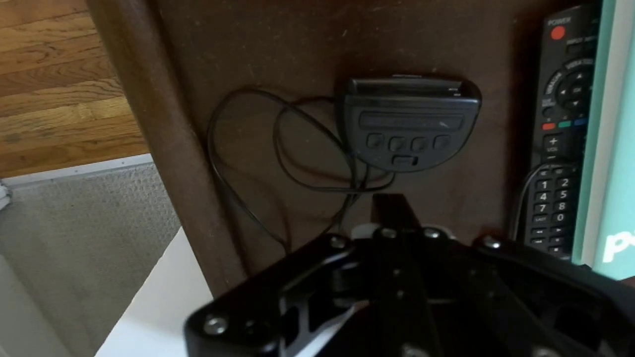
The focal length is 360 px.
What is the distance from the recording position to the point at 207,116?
0.959 ft

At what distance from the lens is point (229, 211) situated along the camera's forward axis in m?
0.331

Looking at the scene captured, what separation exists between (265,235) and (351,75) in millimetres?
170

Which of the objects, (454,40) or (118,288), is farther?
(118,288)

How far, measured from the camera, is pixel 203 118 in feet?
0.961

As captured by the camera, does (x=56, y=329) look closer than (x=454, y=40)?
No

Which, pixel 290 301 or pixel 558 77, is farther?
pixel 558 77

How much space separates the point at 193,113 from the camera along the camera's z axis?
0.290 m

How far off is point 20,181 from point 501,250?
4.523 feet

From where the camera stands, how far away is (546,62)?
0.239m

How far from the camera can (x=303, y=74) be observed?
274mm

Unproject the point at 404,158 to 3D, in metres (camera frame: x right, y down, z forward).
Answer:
(0.060, -0.015, 0.257)

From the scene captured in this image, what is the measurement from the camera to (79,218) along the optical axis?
115.4cm

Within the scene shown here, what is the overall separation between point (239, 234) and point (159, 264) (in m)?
0.268

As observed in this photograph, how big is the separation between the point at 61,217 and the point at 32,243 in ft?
0.561

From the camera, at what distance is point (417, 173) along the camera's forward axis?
31.5cm

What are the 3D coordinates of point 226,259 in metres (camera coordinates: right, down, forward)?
(-0.085, 0.073, 0.332)
